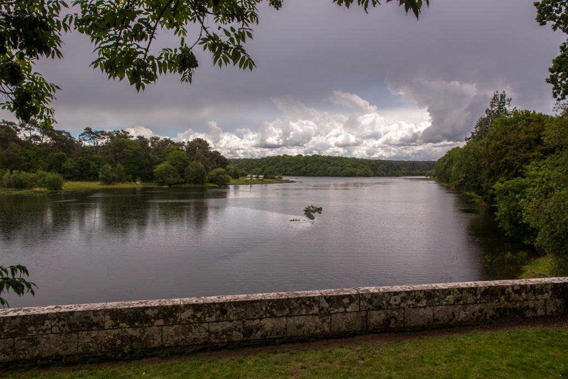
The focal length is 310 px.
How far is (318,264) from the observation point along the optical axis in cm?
1562

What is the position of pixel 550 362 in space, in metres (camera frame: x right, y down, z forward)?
(3.42, 2.21, 3.98)

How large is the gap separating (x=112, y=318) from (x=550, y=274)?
13664mm

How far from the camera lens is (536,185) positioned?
1559 centimetres

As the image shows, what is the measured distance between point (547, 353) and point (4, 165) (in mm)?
92814

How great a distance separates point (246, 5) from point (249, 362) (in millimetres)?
4555

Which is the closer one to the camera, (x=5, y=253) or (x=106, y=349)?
(x=106, y=349)

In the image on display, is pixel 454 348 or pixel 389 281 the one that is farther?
pixel 389 281

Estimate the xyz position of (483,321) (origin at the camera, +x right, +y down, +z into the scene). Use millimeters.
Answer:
(3299, 2184, 5133)

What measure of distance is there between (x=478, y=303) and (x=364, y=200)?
48.2m

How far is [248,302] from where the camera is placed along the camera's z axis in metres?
4.60

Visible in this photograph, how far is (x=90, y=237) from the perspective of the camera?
21578mm

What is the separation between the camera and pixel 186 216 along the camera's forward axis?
31.8 m

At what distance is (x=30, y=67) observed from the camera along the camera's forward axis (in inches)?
141

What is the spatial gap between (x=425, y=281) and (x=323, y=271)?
14.3ft

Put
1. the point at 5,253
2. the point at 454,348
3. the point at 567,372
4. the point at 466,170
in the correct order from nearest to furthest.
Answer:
the point at 567,372, the point at 454,348, the point at 5,253, the point at 466,170

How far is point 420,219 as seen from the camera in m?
30.6

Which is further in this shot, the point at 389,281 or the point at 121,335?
the point at 389,281

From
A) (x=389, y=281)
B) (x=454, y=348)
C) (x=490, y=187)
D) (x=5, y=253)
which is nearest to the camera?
(x=454, y=348)

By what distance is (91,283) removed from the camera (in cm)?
1319

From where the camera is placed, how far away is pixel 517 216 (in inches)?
730

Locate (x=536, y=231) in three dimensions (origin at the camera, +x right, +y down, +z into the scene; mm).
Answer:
(14504, 2420, 17812)

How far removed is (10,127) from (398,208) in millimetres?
88234
